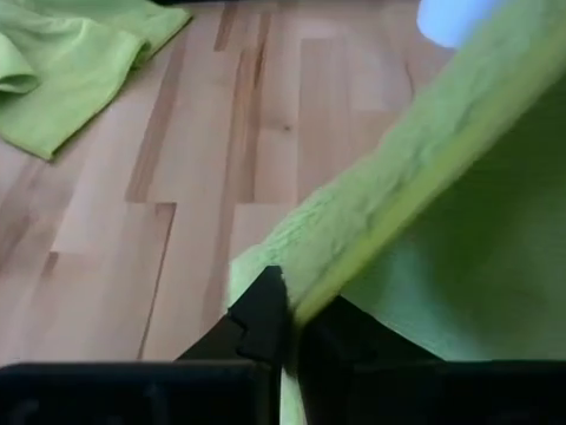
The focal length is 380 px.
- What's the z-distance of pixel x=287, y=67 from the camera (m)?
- Roughly 0.357 metres.
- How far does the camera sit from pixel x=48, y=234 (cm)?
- Looks like 26.7 centimetres.
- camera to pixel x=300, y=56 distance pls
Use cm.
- It's roughly 36.6 centimetres from the lens.
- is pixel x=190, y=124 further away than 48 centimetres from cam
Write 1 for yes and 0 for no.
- 0
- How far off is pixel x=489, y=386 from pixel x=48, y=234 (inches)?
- Somewhere around 11.8 inches.
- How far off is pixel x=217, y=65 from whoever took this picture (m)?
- Somewhere near 0.365 metres.
